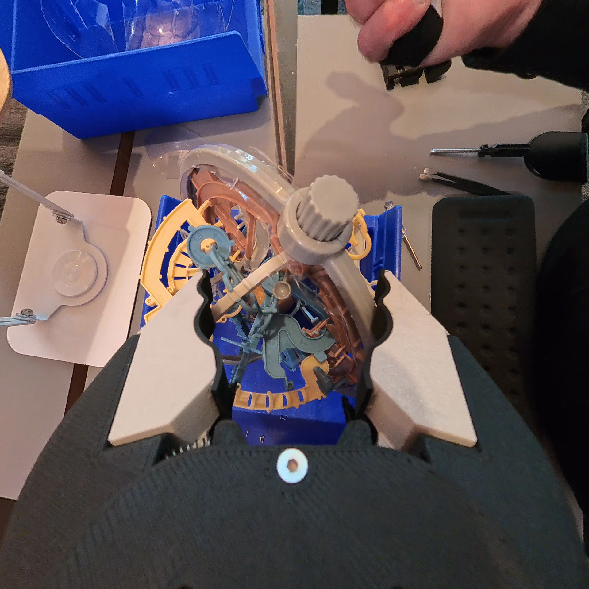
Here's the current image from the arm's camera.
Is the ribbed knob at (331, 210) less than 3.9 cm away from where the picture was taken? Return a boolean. False
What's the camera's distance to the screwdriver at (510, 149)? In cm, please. About 29.2 cm.
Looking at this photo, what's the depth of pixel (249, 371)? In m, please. About 0.275 m.
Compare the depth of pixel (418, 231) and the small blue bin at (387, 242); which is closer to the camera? The small blue bin at (387, 242).
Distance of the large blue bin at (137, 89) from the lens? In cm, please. About 28.7 cm.
